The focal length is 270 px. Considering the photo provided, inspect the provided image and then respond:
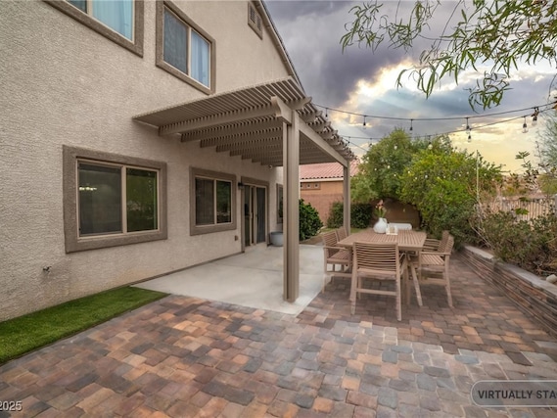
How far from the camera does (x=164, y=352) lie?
2.97 meters

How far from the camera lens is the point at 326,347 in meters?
3.05

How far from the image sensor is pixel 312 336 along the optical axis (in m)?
3.31

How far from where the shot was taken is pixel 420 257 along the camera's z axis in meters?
4.48

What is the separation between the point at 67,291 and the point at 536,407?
592 centimetres

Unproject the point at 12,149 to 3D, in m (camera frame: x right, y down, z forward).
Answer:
(-3.64, -0.82, 3.68)

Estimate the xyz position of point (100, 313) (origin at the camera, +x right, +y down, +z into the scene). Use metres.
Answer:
(-2.59, 1.52, 3.90)

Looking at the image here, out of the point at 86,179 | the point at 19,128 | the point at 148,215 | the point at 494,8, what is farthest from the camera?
the point at 148,215

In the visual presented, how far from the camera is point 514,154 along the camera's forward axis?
4.60m

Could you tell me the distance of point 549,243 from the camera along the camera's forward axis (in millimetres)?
3969

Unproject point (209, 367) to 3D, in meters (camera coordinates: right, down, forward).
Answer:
(-0.69, 1.60, 2.70)

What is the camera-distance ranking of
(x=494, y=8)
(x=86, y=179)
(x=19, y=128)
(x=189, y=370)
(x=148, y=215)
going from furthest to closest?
(x=148, y=215)
(x=86, y=179)
(x=19, y=128)
(x=189, y=370)
(x=494, y=8)

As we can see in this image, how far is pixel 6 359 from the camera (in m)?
2.80

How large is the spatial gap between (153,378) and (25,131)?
3.82 metres

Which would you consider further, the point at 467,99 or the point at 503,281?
the point at 503,281

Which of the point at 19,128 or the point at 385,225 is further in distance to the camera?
the point at 385,225

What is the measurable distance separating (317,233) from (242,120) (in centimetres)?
943

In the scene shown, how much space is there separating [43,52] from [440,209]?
10381 millimetres

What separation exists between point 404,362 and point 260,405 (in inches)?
60.5

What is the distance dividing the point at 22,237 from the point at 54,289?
937 millimetres

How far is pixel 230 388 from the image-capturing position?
2.40 meters

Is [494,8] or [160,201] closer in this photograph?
[494,8]

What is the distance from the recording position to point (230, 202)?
334 inches
